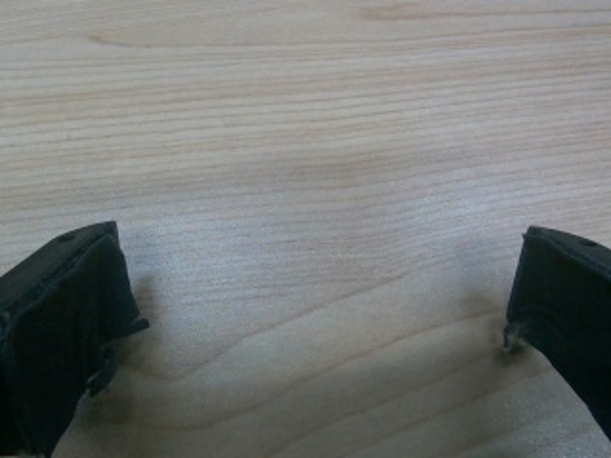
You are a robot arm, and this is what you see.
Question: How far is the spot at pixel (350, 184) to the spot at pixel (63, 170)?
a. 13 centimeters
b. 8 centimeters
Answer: b

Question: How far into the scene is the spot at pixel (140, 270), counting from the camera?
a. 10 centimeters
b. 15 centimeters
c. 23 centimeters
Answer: a

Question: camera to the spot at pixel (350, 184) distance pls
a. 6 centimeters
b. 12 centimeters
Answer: b

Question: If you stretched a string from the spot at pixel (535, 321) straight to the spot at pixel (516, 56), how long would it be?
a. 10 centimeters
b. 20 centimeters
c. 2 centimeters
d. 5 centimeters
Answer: a

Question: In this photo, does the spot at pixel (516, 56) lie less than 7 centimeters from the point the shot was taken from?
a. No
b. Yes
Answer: a

